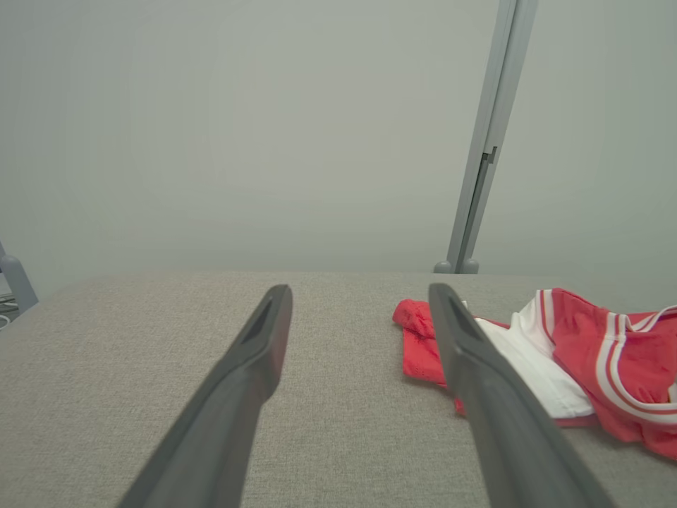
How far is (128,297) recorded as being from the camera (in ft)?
1.426

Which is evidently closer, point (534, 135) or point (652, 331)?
point (652, 331)

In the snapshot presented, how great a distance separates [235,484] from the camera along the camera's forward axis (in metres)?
0.063

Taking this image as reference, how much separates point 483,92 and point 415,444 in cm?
63.3

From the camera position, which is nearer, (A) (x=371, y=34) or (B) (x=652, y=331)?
(B) (x=652, y=331)

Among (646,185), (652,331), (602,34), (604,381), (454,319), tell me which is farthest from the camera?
(646,185)

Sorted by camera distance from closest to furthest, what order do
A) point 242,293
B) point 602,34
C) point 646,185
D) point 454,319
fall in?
point 454,319
point 242,293
point 602,34
point 646,185

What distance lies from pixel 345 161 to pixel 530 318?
476 millimetres

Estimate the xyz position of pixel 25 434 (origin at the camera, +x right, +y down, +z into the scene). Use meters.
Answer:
(-0.233, 0.134, 0.258)

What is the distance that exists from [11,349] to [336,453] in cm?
34.5

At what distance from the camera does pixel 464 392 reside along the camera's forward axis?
0.242 ft

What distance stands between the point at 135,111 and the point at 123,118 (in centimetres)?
2.8

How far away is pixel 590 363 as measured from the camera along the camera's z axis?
246 mm

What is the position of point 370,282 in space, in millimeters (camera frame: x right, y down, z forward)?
(45, 40, 471)

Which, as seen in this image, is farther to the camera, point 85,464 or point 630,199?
point 630,199

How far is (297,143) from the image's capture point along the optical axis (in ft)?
2.227

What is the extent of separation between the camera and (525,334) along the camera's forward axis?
1.020 ft

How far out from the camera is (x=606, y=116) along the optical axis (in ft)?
2.153

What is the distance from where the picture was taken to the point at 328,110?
2.139 feet

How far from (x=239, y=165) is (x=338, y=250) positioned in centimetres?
26.7

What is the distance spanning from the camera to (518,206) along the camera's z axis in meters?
0.749

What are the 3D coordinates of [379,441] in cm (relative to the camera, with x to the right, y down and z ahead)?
(3.1, 13.9, 24.8)

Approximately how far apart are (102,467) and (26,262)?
2.522 ft
